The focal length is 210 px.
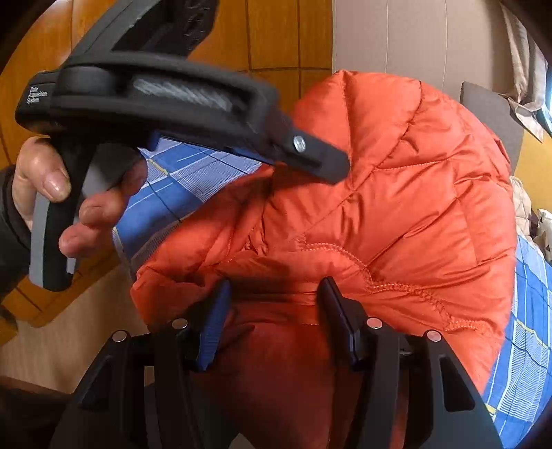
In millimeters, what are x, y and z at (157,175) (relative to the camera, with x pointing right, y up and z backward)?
(-250, 117, -390)

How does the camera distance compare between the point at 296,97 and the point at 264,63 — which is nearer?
the point at 264,63

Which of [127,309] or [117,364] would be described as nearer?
[117,364]

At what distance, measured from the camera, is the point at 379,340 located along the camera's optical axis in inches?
2.43

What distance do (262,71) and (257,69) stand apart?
3.6 cm

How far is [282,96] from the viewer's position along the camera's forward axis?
1059 mm

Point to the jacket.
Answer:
(396, 207)

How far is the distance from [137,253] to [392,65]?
1565 millimetres

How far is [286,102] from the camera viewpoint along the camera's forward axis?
1108 millimetres

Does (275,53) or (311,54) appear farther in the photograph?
(311,54)

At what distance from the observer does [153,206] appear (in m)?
0.311

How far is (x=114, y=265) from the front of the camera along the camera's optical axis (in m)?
0.851

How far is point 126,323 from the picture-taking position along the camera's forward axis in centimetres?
77.3

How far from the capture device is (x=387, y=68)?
92.5cm

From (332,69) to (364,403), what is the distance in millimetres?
1726

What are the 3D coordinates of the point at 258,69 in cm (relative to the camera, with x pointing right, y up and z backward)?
(-8.6, 81.7, -84.9)

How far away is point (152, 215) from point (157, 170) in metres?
0.175

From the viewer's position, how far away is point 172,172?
1.298ft
